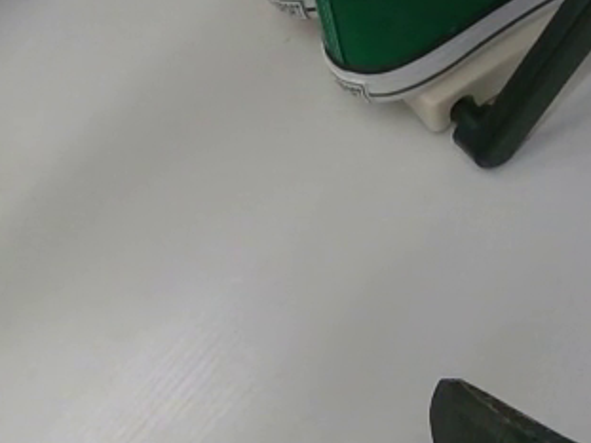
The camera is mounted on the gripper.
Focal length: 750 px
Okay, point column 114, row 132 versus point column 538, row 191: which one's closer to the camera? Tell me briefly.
Point column 538, row 191 is nearer.
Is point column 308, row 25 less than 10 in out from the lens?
No.
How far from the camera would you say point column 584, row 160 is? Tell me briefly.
It's about 15.0 in away.
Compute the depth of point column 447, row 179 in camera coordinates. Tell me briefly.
The depth is 15.6 in.
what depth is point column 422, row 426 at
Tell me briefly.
The depth is 13.3 in.
